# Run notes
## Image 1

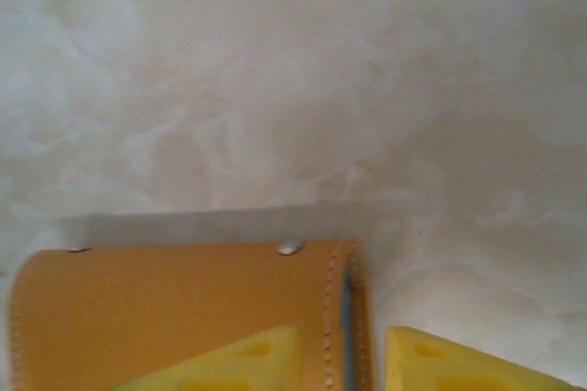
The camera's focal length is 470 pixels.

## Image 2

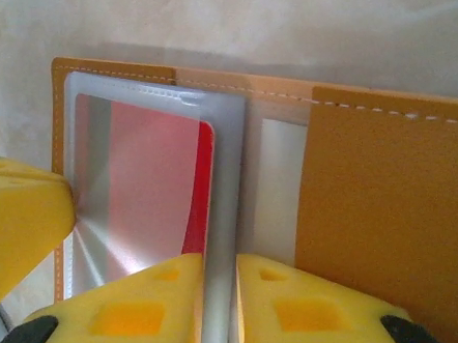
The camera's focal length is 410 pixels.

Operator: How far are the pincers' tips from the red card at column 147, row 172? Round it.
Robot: 0.03 m
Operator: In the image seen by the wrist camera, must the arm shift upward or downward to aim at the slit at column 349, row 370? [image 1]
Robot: Down
